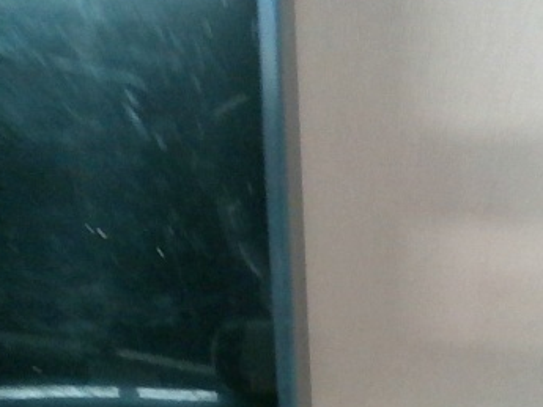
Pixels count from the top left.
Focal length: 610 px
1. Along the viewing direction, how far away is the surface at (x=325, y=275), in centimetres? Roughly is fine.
Estimated at 23 cm.
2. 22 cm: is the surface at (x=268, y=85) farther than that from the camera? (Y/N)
N
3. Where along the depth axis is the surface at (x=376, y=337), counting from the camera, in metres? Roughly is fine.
Roughly 0.23 m from the viewpoint.
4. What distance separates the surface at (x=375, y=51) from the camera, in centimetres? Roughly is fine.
Depth: 20 cm.
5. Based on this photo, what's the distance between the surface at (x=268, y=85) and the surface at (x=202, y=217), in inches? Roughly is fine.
I'd say 4 in.
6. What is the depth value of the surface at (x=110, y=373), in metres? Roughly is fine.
I'd say 0.23 m.
